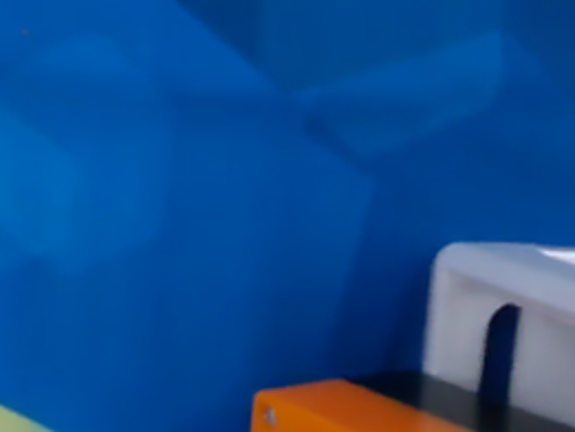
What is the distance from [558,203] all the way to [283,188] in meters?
0.098

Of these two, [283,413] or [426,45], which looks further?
[426,45]

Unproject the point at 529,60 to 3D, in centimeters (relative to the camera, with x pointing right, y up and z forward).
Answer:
(7.6, 4.9, 32.7)

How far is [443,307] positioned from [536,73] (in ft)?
0.261

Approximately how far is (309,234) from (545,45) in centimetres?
9.7

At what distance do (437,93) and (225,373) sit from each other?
109 mm

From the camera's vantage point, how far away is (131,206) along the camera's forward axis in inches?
11.29

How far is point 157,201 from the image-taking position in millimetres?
290

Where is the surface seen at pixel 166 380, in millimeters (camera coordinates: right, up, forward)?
(-37, -50, 299)

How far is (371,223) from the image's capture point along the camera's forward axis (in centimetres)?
31.6

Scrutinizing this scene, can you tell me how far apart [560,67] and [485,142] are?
0.112 ft

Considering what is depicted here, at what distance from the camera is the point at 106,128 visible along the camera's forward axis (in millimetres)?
281

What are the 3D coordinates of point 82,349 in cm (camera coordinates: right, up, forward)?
(-6.0, -3.9, 28.8)

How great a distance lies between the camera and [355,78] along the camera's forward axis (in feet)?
1.004

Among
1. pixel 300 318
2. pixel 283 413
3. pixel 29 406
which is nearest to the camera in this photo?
pixel 283 413

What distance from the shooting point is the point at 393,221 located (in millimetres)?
319

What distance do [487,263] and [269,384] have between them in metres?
0.077

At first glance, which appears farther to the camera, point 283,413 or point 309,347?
point 309,347

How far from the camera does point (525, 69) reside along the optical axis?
1.073 feet

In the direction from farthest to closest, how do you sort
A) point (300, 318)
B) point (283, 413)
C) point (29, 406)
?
point (300, 318) > point (29, 406) > point (283, 413)

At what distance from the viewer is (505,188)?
33.1cm

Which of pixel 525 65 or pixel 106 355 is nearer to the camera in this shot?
pixel 106 355

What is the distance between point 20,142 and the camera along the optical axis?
0.273m
